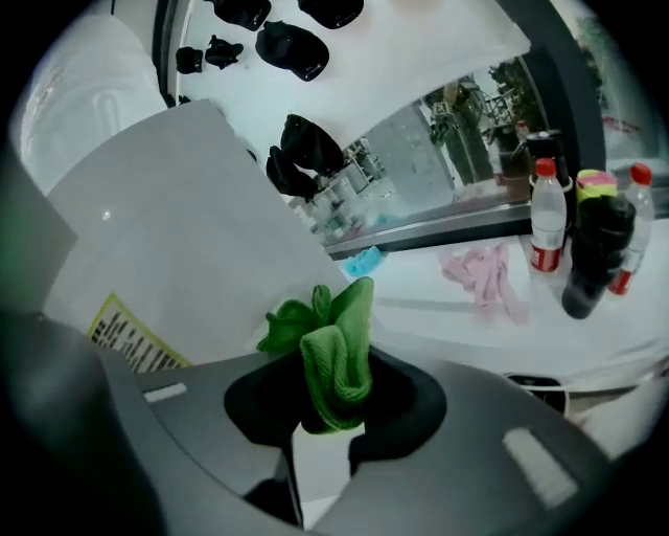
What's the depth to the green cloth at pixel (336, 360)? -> 83 mm.
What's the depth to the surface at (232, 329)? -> 84 mm.
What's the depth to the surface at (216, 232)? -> 82 mm.
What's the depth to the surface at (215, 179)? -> 81 mm.
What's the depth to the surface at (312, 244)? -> 131 mm.
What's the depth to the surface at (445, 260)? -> 364 mm.
